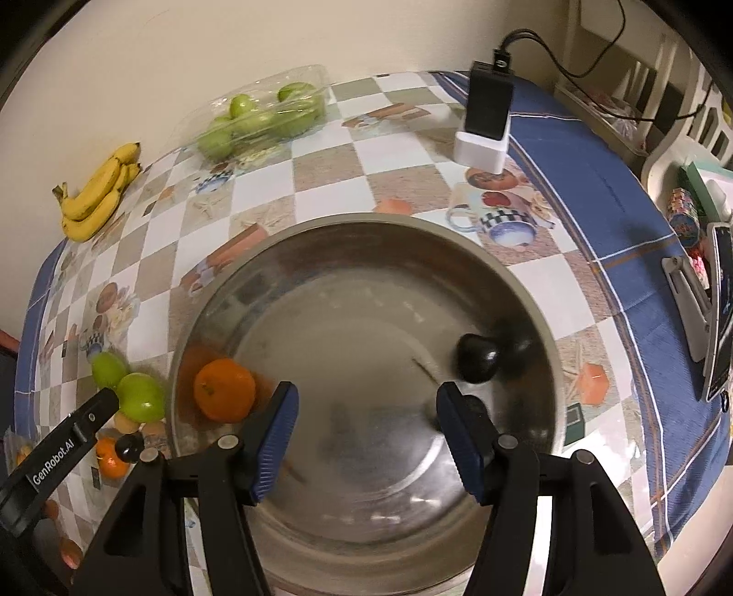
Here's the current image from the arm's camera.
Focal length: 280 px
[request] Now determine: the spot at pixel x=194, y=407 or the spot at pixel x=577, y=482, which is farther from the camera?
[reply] the spot at pixel x=194, y=407
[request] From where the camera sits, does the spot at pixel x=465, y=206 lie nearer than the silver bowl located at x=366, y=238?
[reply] no
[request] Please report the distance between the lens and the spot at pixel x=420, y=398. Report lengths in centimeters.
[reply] about 15.8 cm
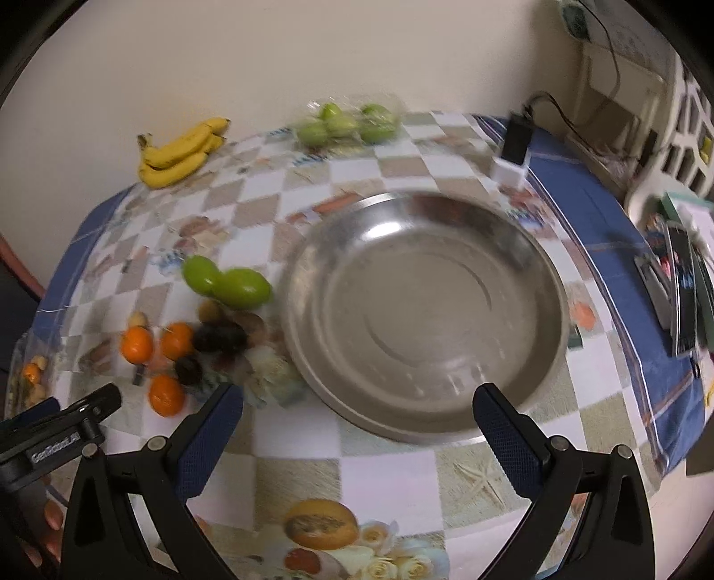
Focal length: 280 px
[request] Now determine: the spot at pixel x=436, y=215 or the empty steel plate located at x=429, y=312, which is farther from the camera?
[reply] the spot at pixel x=436, y=215
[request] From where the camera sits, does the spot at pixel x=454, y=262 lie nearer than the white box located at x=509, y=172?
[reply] yes
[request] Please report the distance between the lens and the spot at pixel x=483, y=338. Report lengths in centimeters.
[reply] about 20.7 cm
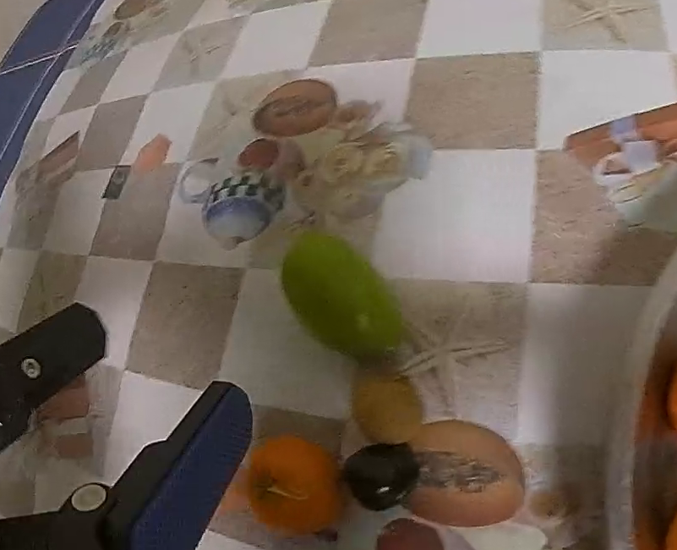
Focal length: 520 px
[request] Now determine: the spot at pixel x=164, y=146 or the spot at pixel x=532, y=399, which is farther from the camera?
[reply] the spot at pixel x=164, y=146
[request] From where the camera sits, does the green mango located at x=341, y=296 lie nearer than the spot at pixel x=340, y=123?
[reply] yes
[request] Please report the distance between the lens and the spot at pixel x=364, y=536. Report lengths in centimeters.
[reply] about 18.1 cm
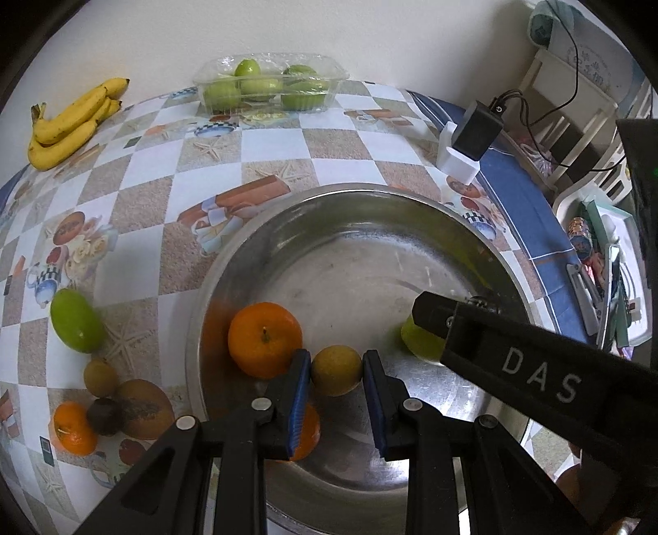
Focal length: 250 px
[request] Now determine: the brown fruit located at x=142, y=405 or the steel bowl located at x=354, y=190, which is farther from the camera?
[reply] the steel bowl
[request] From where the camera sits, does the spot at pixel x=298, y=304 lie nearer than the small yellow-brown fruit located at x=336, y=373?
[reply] no
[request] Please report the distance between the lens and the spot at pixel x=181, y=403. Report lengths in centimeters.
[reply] about 12.1 cm
